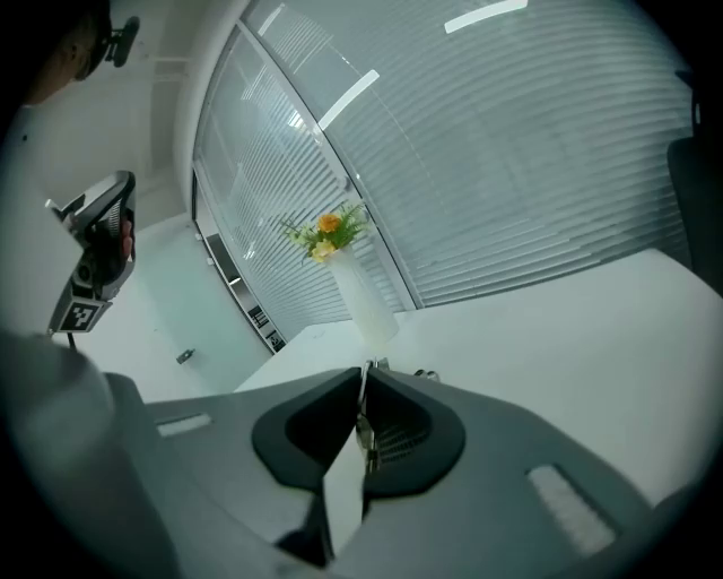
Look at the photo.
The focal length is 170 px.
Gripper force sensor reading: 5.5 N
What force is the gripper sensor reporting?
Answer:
5.5 N
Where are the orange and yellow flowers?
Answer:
In the vase on the table
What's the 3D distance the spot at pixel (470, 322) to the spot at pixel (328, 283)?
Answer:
about 48.0 cm
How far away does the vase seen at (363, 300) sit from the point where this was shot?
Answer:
about 37.8 cm
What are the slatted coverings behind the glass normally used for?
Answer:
They are used to block light and give privacy.
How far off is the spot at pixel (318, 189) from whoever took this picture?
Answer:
about 45.9 cm
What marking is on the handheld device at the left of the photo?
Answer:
A black-and-white square marker
